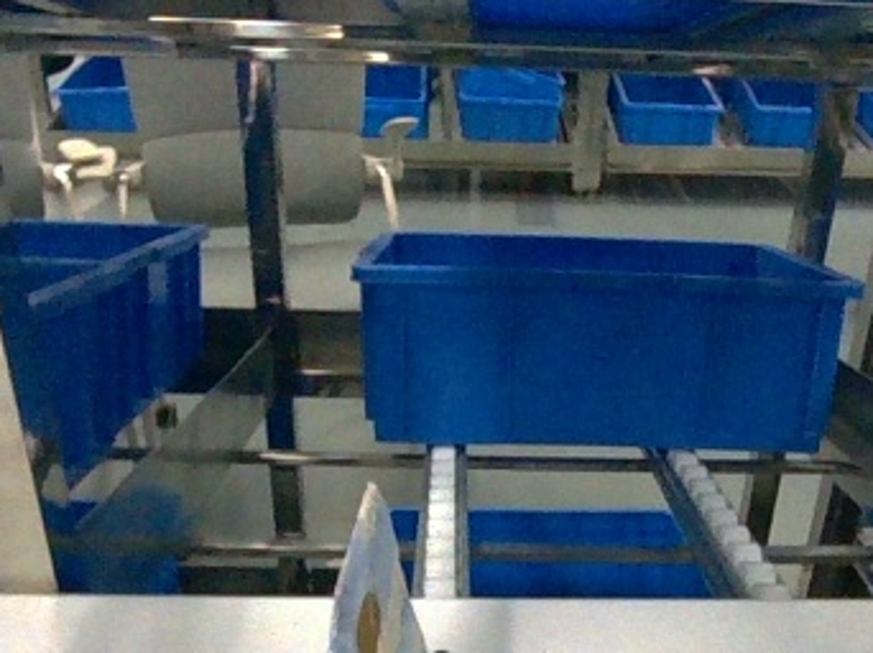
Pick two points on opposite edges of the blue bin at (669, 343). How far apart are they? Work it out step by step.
Real span ≈ 43.2 cm
Edges: (364, 336), (836, 347)
Span in pixels = sqrt((836 - 364)^2 + (347 - 336)^2) = 472 px
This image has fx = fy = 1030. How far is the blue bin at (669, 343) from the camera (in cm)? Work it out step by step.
Depth = focal length * real span / span in pixels = 1030 * 43.2 / 472 = 94.3 cm
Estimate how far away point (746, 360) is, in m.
0.939
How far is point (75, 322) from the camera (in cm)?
80.1
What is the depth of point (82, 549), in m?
0.609
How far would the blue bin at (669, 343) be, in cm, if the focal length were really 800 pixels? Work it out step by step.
Depth = focal length * real span / span in pixels = 800 * 43.2 / 472 = 73.2 cm
